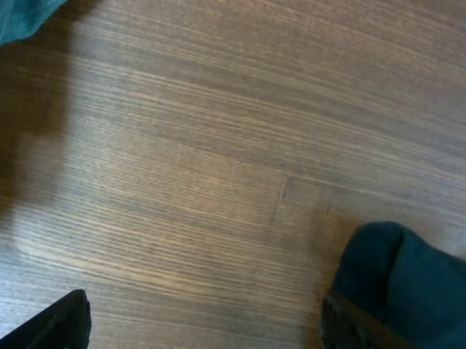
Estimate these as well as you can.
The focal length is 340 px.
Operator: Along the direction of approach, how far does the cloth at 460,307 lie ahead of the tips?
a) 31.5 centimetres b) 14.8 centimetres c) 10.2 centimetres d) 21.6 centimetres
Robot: c
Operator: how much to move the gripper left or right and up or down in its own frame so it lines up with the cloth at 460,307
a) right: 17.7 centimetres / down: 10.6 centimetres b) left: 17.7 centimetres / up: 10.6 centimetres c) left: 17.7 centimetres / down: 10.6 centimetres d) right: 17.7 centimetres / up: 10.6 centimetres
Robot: a
